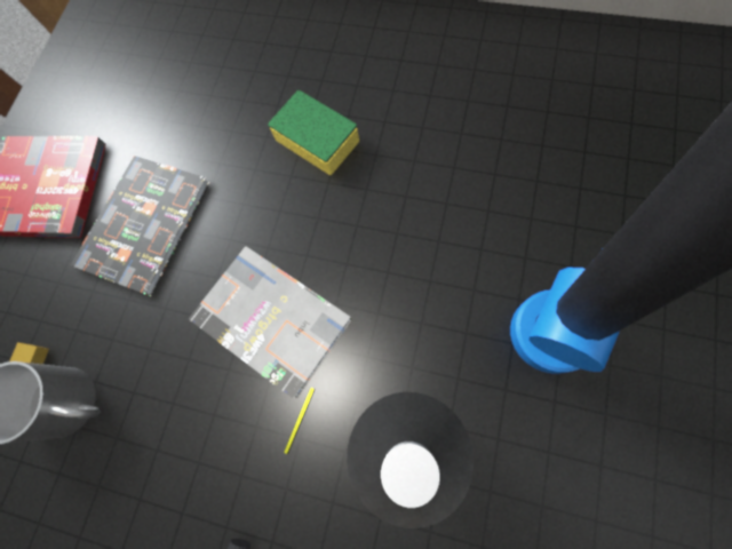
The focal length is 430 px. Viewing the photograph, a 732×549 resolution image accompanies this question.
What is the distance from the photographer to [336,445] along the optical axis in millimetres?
522

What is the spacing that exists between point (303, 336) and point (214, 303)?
13.2 cm

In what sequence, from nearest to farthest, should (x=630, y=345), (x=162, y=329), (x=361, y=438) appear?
1. (x=361, y=438)
2. (x=630, y=345)
3. (x=162, y=329)

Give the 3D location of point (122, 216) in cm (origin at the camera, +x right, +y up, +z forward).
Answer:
(-35.9, 8.5, 62.9)

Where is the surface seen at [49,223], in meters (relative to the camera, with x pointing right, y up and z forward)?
(-0.467, 0.075, 0.629)

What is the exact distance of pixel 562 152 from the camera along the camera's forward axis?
60.8cm

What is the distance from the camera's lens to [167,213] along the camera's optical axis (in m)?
0.62

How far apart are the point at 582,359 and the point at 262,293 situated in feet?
1.27

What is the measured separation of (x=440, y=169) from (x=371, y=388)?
12.71 inches

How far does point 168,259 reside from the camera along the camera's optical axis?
24.23 inches

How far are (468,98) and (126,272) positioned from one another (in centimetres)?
56.3

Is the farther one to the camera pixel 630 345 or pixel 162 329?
pixel 162 329

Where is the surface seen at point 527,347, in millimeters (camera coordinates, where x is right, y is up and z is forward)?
(190, -85, 501)

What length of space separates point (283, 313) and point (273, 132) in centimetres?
27.4

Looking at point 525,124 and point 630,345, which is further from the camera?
point 525,124

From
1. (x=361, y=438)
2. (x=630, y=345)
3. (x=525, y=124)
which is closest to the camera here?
(x=361, y=438)

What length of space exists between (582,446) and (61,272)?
29.19 inches

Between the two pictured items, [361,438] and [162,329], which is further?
[162,329]

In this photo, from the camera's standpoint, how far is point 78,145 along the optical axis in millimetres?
665

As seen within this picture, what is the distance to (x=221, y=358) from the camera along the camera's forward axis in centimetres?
56.7

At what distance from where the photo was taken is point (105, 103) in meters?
0.71

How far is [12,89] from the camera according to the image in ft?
4.52

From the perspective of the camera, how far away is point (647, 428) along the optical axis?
0.50 metres
